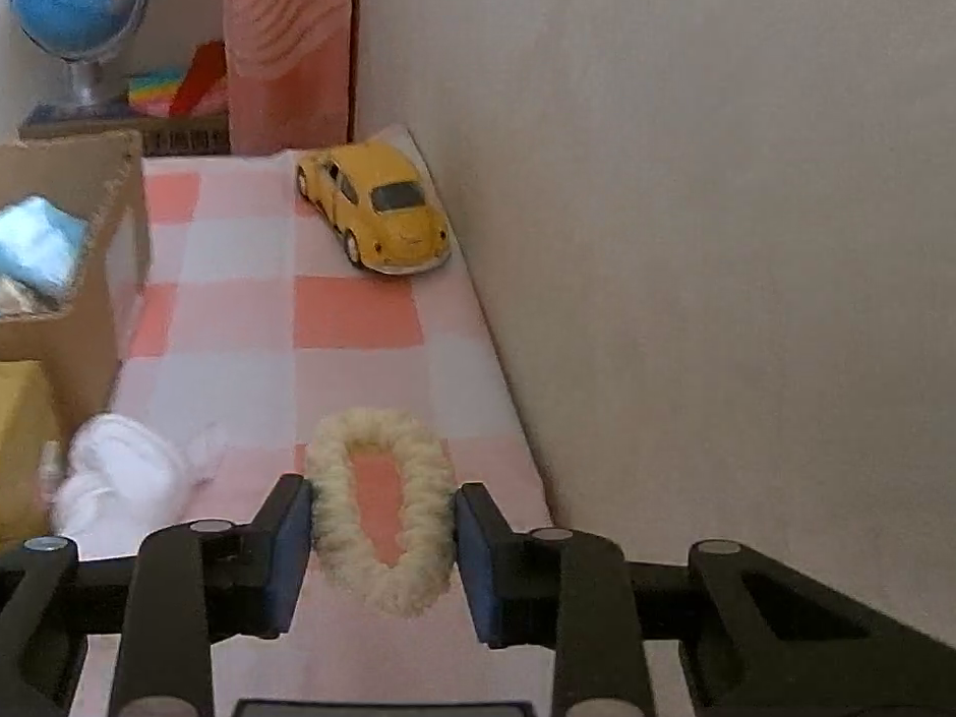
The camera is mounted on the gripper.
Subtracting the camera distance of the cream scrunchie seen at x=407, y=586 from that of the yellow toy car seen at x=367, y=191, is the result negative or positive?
positive

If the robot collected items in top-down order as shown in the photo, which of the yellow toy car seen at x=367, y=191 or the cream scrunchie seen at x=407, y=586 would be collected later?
the cream scrunchie

